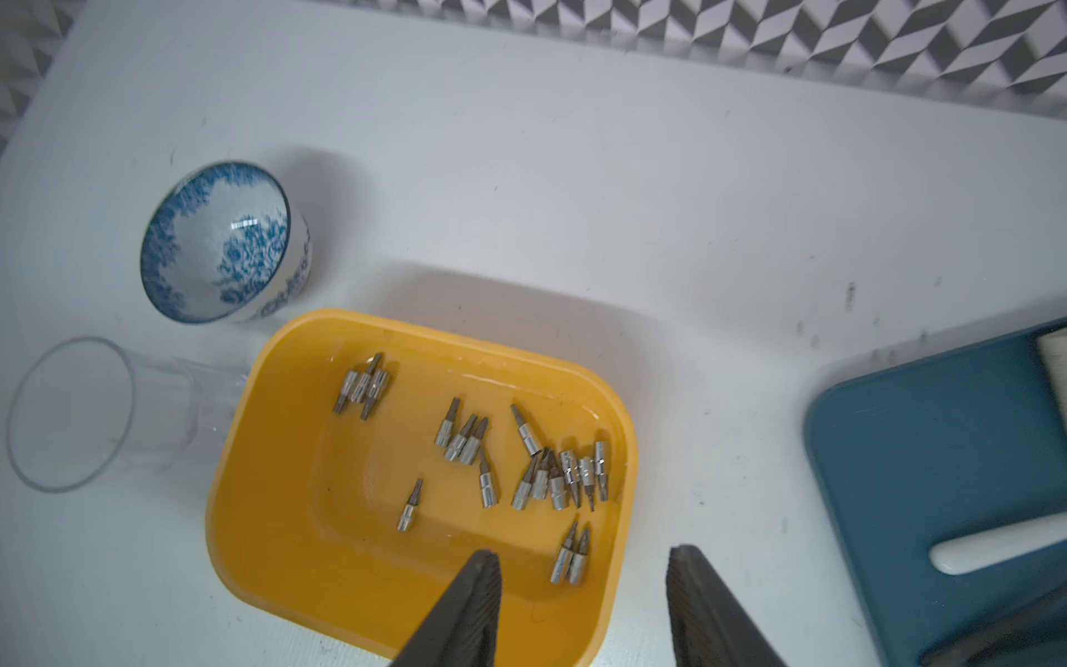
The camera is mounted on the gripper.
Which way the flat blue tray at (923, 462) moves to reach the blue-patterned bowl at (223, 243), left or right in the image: left.
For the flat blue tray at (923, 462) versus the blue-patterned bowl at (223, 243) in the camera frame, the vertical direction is down.
